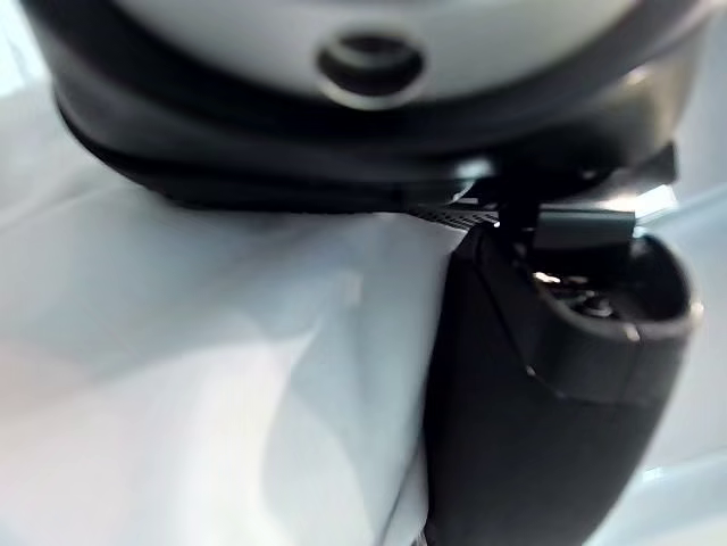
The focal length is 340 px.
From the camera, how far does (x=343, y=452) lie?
70 millimetres

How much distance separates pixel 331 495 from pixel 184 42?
7.9 cm

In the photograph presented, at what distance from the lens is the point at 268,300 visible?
84mm

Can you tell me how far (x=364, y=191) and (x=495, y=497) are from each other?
62 mm

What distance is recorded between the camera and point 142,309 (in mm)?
89

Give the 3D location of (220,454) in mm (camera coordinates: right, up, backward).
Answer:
(-33, -34, -70)

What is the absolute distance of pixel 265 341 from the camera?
0.079 m

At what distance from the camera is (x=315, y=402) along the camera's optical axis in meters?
0.075

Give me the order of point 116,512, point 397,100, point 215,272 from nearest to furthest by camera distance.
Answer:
point 397,100 → point 116,512 → point 215,272

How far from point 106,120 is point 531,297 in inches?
2.68

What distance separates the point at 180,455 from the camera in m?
0.070

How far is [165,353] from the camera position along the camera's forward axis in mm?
81

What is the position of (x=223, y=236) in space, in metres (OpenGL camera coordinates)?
(-0.045, 0.016, -0.098)

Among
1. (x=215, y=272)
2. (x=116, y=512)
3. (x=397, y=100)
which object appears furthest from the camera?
(x=215, y=272)

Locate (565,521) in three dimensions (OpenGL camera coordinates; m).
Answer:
(0.029, -0.035, -0.052)

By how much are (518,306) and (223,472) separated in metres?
0.066

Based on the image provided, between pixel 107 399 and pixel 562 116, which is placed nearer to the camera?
pixel 562 116

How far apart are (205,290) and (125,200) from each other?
43 millimetres

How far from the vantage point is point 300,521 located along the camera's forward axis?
73mm

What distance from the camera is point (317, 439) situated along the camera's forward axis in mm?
72

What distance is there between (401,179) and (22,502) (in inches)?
4.27

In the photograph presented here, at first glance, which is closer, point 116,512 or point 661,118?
point 661,118
